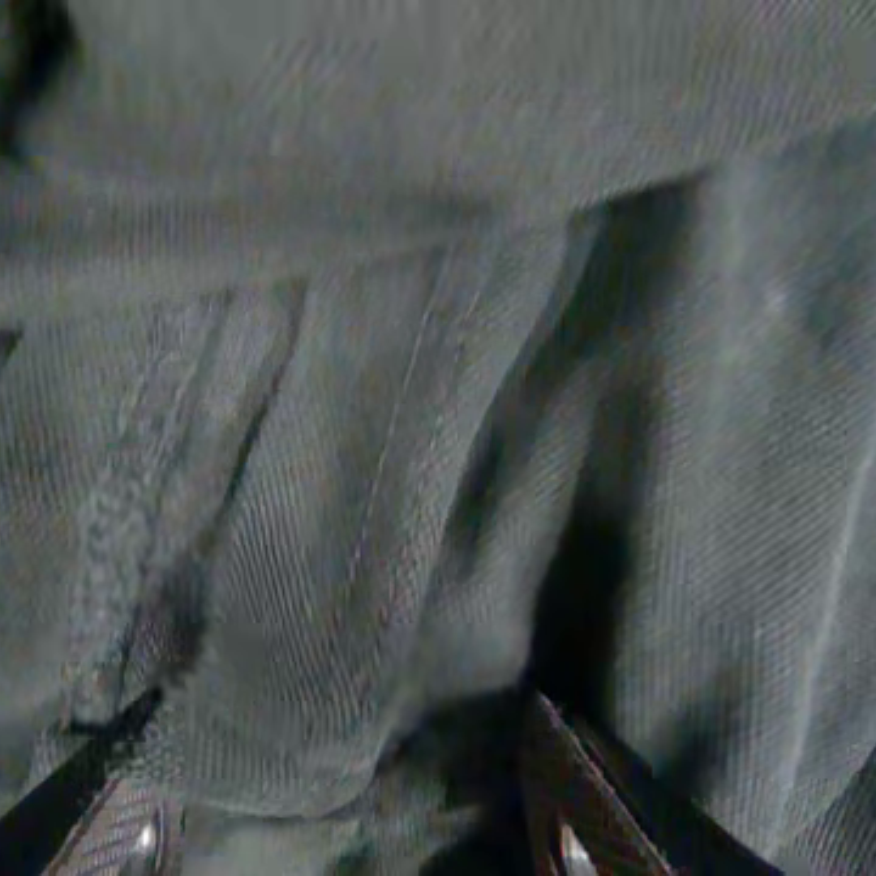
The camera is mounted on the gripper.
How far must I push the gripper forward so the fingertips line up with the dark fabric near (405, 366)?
Still 6 millimeters.
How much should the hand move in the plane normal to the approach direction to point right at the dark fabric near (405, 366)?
Shift 4 millimeters right and 43 millimeters up.
